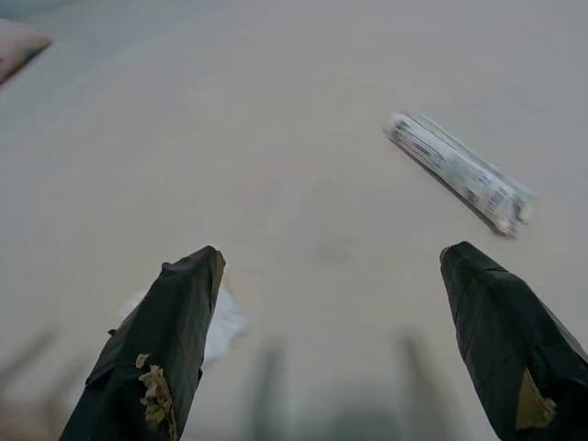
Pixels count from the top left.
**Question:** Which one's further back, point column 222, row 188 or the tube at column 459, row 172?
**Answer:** Point column 222, row 188

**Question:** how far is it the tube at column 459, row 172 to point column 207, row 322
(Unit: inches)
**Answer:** 8.1 in

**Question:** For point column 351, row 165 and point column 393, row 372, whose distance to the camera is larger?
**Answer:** Point column 351, row 165

